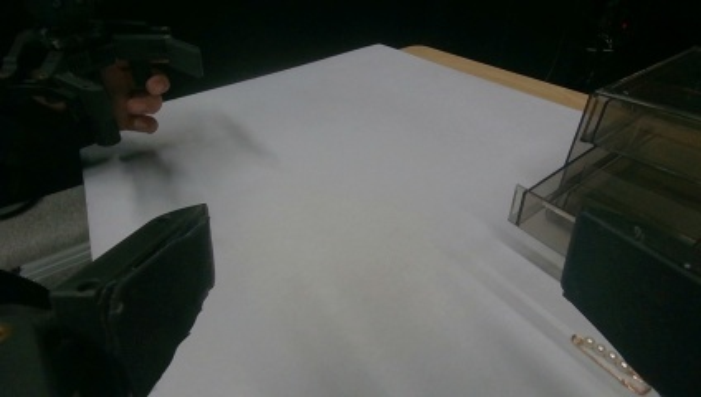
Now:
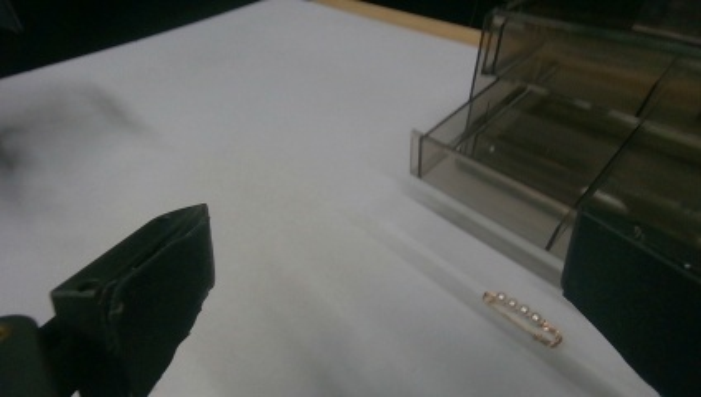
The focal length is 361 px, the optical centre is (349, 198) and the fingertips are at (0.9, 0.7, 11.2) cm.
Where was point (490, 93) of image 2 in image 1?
[585, 158]
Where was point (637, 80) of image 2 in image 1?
out of view
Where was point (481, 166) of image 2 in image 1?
[572, 218]
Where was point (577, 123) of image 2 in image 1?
[662, 187]
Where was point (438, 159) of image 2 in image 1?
[536, 210]
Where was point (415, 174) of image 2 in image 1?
[513, 221]
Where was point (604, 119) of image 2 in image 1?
[689, 186]
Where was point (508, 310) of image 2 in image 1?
[596, 354]
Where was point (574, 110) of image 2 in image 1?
[662, 175]
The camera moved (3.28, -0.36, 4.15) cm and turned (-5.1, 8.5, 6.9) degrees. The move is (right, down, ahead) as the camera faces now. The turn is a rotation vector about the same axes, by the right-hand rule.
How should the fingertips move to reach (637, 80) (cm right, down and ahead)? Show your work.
In image 1: out of view, so can't triangulate
Estimated depth ~ 15.5 cm
Right of the camera = (x - centre x) * depth / focal length = (637 - 349) * 15.5 / 361 = 12.4 cm
Down from the camera = (y - centre y) * depth / focal length = (80 - 198) * 15.5 / 361 = -5.1 cm
From the fingertips = (right, down, depth) - fingertips = (12.4, -5.1, 15.5) - (0.9, 0.7, 11.2) = (11.5, -5.8, 4.3) cm
Between the fingers? no
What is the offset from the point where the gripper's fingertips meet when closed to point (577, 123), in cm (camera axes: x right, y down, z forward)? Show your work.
In image 1: (662, 187)
Lens distortion: small
With the camera's turn undone = (662, 187) rotated by (5.1, -8.5, -6.9) degrees = (576, 126)
Disparity in y = 126 - 123 = 3 px, too small to triangulate
Estimated depth ~ 18.0 cm
Right of the camera = (x - centre x) * depth / focal length = (577 - 349) * 18.0 / 361 = 11.4 cm
Down from the camera = (y - centre y) * depth / focal length = (123 - 198) * 18.0 / 361 = -3.7 cm
From the fingertips = (right, down, depth) - fingertips = (11.4, -3.7, 18.0) - (0.9, 0.7, 11.2) = (10.5, -4.4, 6.8) cm
Between the fingers? no
